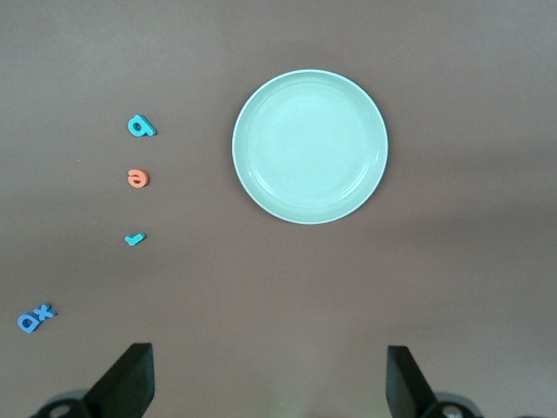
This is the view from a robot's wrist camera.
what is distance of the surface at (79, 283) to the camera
0.623 m.
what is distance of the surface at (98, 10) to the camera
0.502 m.
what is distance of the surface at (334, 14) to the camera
0.480 m.
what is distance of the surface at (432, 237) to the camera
0.554 m.
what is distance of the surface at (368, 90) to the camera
0.502 m.
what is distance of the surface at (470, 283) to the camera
0.571 m.
